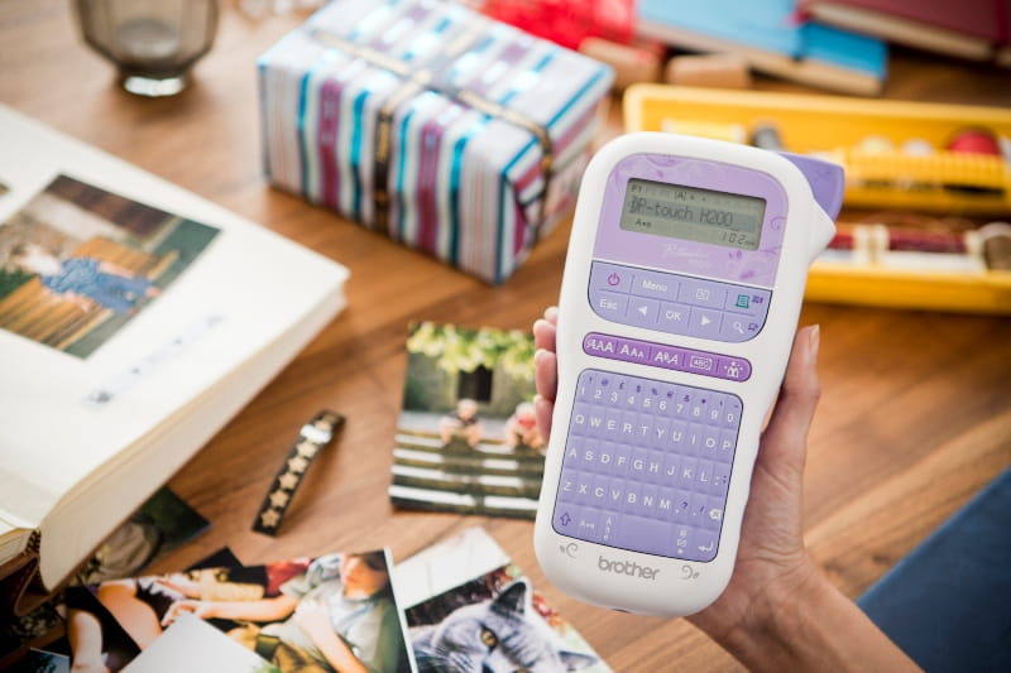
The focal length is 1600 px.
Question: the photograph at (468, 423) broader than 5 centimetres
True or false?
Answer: True.

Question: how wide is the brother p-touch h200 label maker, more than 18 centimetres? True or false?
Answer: False.

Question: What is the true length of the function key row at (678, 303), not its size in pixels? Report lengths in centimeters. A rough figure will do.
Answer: Roughly 8 centimetres.

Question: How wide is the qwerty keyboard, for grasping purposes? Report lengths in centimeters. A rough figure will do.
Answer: Roughly 7 centimetres.

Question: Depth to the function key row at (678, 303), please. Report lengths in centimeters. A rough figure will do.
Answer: Roughly 70 centimetres.

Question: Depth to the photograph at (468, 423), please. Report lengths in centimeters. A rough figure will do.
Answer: Roughly 80 centimetres.

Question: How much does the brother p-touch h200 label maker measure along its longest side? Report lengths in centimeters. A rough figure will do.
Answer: Roughly 21 centimetres.

